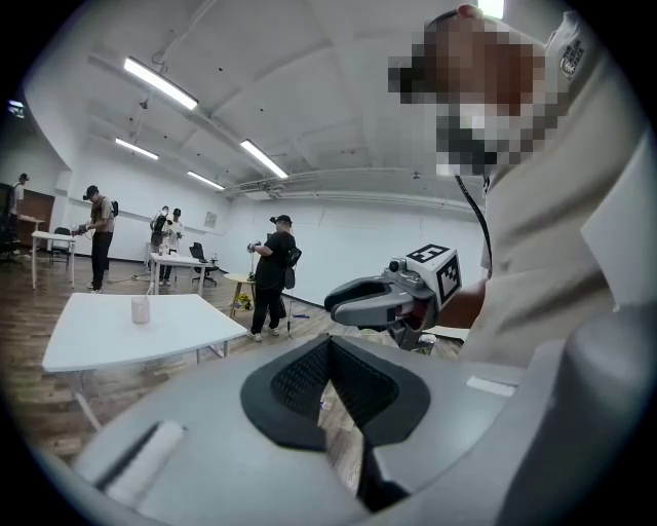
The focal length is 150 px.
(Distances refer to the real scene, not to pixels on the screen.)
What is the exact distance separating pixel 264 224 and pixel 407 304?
502.7cm

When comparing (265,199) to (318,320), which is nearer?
(318,320)

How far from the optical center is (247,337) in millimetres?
1753

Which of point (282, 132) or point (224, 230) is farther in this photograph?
point (224, 230)

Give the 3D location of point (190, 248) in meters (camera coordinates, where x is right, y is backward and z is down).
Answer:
(-3.413, -3.044, -0.356)

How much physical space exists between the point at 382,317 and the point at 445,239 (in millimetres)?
3649

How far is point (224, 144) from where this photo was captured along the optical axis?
245.5 centimetres

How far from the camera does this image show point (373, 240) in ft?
11.137

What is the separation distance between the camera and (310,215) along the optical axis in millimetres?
4009

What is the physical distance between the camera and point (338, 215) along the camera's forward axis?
374.2 centimetres

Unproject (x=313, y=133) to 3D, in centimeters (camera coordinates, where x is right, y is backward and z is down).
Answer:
(-31.3, -250.9, -254.1)

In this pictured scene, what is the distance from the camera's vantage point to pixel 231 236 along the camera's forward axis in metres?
5.066

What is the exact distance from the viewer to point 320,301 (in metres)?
3.700

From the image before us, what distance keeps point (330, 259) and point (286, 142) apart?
282.6cm

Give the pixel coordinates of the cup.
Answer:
(140, 311)

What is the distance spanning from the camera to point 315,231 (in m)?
3.908

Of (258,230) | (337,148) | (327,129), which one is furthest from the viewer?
(258,230)

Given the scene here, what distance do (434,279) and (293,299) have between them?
4.013 metres
